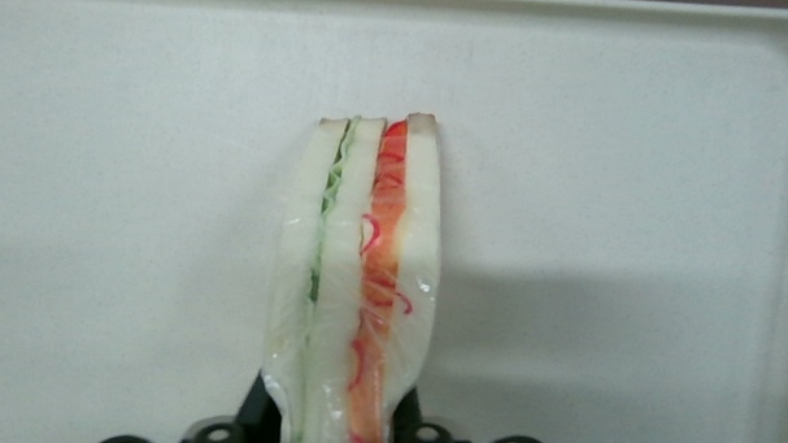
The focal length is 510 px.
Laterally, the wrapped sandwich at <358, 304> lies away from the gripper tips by 0.3 in to the right.
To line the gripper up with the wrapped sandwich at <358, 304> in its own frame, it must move 1.5 in up.
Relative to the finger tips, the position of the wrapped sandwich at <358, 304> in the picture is higher.
